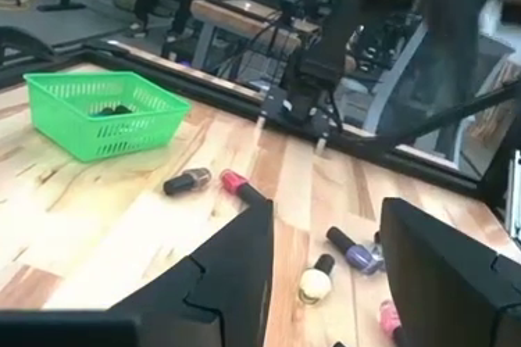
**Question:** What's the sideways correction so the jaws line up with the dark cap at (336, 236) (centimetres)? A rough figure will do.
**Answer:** 4 cm right

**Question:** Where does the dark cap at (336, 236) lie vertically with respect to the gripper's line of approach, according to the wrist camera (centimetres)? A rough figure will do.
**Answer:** 21 cm down

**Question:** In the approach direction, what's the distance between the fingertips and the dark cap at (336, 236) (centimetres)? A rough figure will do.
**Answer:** Approximately 31 cm

